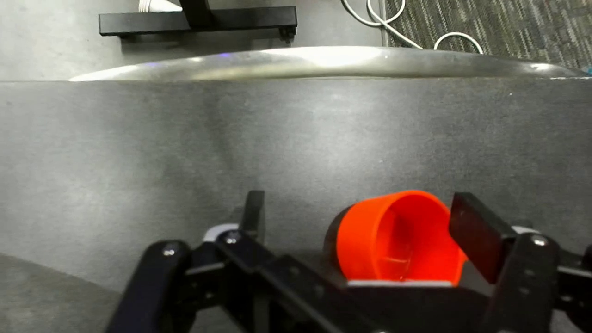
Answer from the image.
the depth at the spot at pixel [575, 30], in cm? Roughly is fine.
Answer: 125 centimetres.
Could you check which is nearer to the camera, the cup near [361, 236] or the dishwasher handle near [323, 62]?
Answer: The cup.
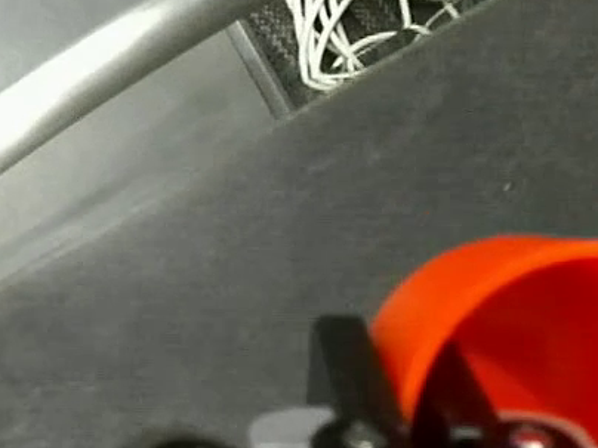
the depth at the dishwasher handle near [73, 95], in cm? Roughly is fine.
Answer: 36 centimetres.
Could you check which is nearer to the camera, the spot at pixel [558, 218] or the spot at pixel [42, 153]?
Answer: The spot at pixel [558, 218].
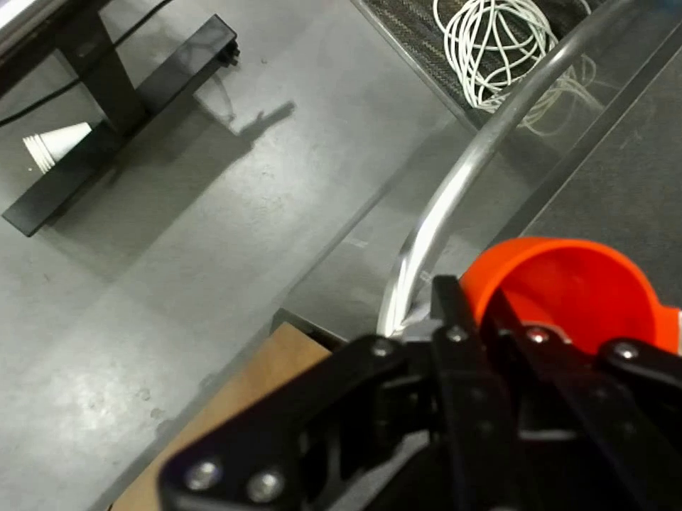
the depth at the red measuring cup near [576, 291], in cm? Roughly is fine.
Answer: 18 centimetres.
Could you check which is nearer to the camera, the long bent metal bar near [441, 201] or the spot at pixel [169, 292]?
Answer: The long bent metal bar near [441, 201].
